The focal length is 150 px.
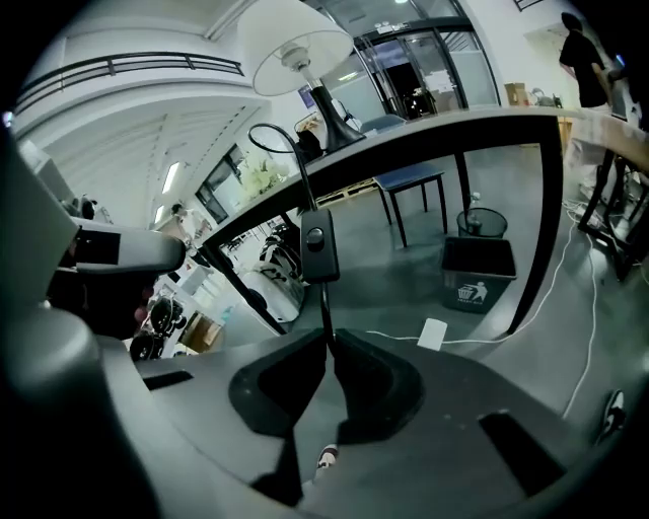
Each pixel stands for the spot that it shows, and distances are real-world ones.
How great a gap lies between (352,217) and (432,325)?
135.2 centimetres

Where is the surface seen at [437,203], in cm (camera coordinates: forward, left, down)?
(115.8, -95.6, -45.8)

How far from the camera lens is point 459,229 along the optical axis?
58.8cm

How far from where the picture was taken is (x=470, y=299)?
1.518 ft

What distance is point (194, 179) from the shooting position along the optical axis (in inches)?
153.83

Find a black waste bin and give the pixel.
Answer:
(479,269)

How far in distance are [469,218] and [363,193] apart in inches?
63.85

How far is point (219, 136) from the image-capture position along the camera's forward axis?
2.88 m

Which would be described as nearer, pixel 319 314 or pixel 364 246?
pixel 319 314

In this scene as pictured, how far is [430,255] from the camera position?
838 millimetres

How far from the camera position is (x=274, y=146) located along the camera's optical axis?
9.195ft

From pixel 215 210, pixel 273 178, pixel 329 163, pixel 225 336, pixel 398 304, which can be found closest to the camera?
pixel 329 163

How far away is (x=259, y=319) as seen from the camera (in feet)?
3.76

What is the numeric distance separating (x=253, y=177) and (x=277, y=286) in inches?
25.92

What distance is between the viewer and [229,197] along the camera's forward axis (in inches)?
165.81

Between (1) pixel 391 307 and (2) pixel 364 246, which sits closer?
(1) pixel 391 307

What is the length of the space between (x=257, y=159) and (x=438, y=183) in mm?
949

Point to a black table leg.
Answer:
(549, 223)

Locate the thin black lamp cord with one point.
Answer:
(325, 308)

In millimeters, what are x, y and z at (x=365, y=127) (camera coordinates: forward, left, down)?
(910, -263, -927)
